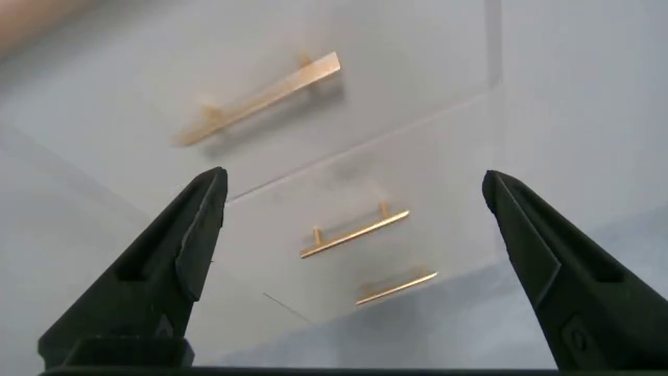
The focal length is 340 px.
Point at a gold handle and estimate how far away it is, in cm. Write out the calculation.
Pixel: (326, 66)
Endpoints: (177, 137), (337, 56)
Size in the image = √((337 − 177)² + (137 − 56)²) = 179 px
Physical size ≈ 16.3 cm
Depth = focal length × physical size / size in the image = 340 × 16.3 / 179 = 31.0 cm
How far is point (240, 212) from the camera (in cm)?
40.6
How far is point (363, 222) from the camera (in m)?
0.47
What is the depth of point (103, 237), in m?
0.39
